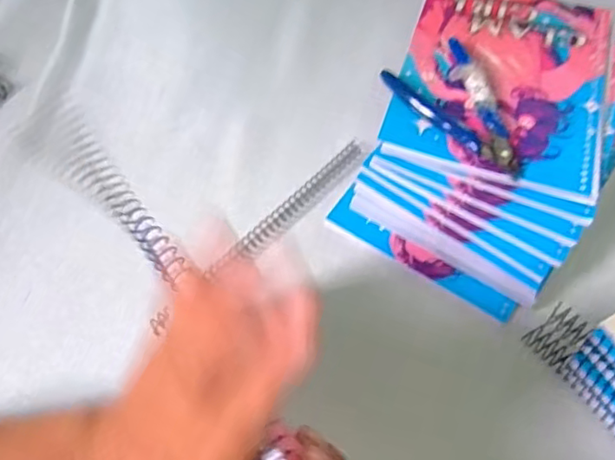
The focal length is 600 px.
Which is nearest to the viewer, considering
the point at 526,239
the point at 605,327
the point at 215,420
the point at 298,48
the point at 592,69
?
the point at 215,420

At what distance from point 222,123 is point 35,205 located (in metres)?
0.156

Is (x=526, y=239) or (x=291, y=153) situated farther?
(x=291, y=153)

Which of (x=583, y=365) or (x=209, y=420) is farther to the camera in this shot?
(x=583, y=365)

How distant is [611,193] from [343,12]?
0.281 m

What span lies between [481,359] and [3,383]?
0.308m

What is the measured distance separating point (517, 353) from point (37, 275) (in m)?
0.333

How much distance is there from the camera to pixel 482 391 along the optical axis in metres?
0.380

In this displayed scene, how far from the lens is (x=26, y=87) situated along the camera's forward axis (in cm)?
50.7

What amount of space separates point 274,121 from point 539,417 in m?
0.295

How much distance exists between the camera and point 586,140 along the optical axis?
420 mm

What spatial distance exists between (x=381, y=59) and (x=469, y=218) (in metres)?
0.187

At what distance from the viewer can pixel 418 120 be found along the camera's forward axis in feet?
1.399

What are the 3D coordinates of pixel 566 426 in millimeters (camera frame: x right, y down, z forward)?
(160, 121, 366)

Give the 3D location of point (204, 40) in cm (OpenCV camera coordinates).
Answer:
(-9.1, -16.7, 53.7)

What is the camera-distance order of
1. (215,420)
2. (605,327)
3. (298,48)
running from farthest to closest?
(298,48), (605,327), (215,420)

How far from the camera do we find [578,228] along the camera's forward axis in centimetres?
39.7

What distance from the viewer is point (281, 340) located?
202 mm

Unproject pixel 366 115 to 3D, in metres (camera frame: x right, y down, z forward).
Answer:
(0.048, -0.093, 0.493)

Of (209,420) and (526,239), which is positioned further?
(526,239)

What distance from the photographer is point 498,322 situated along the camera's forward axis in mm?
409

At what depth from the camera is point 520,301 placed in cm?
40.2

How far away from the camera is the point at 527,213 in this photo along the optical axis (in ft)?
1.323
